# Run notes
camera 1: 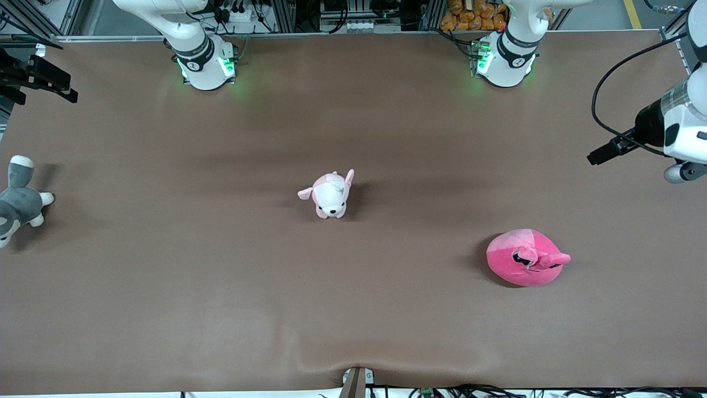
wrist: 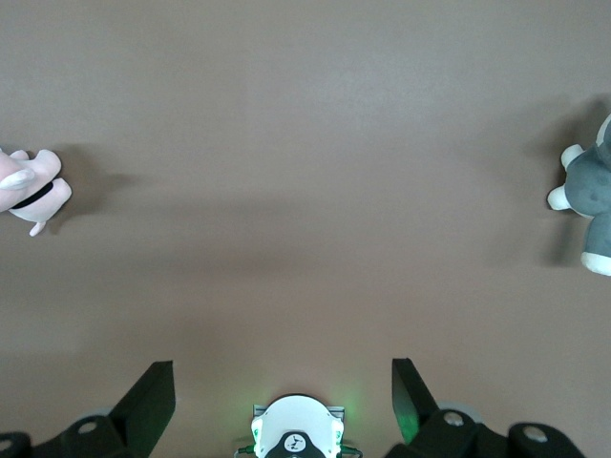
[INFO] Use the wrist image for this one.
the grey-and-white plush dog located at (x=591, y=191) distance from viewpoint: 55.9 centimetres.
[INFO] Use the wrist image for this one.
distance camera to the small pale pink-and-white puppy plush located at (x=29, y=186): 54.4 centimetres.
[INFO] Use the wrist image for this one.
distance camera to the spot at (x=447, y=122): 61.0 centimetres.
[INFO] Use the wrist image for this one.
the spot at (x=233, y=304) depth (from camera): 69.4 centimetres.
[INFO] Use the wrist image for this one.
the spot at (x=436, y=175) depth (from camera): 63.1 centimetres.
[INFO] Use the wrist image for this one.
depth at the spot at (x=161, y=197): 64.5 centimetres.
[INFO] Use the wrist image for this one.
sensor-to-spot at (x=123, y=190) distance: 64.2 centimetres.
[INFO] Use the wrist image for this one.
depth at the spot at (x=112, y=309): 69.9 centimetres.
